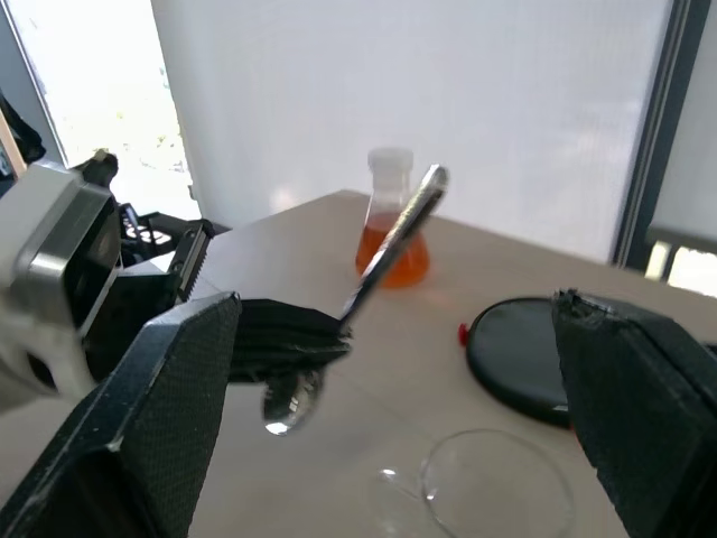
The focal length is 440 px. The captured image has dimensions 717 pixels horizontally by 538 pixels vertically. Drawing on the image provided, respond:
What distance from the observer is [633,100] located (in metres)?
0.660

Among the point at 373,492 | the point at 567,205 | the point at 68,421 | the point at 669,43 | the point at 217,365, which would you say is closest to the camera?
the point at 68,421

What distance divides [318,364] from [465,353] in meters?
0.306

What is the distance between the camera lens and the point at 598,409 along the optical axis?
0.080m

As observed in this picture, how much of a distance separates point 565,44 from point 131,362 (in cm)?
80.8

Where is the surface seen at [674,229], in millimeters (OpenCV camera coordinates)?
(494, -57, 674)

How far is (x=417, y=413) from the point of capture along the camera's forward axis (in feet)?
1.279

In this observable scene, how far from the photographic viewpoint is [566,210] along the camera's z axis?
2.552 ft

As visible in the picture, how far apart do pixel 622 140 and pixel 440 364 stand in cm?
51.0

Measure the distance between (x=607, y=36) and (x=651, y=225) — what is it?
29.5cm

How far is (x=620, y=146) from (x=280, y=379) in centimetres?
71.9

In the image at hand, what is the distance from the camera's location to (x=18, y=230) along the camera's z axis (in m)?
0.129

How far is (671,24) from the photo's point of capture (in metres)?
0.593

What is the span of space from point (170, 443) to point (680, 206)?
0.801m

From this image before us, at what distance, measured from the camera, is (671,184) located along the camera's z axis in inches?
25.99

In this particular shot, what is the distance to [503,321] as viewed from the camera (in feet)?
1.537

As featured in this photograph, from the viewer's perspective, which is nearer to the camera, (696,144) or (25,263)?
(25,263)

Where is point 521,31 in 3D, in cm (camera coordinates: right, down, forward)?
(27.5, -38.6, 72.1)

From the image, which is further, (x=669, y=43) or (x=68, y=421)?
(x=669, y=43)

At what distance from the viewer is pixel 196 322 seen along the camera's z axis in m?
0.078

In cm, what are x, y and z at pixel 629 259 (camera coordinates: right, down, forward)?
(45.2, -1.1, 72.0)

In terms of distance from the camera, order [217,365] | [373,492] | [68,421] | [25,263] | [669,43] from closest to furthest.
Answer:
[68,421], [217,365], [25,263], [373,492], [669,43]
